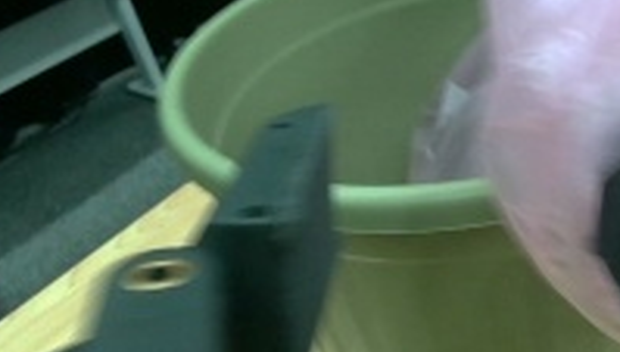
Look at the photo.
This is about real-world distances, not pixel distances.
Straight-line distance, the spot at [126, 70] to the spot at [113, 57]: 0.065 m.
From the lens, the spot at [347, 272] is about 0.205 m away.
The distance from the camera to the spot at [126, 70] is 2.424 m.
Ranking the spot at [241, 350] and the spot at [437, 337] by depth, the farther comes out as the spot at [437, 337].
